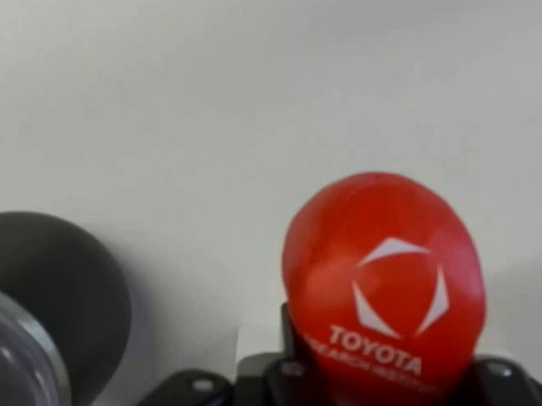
Operator: How wide is the red Toyota-printed ball, so I know how far to open the claw?
Robot: 44 mm
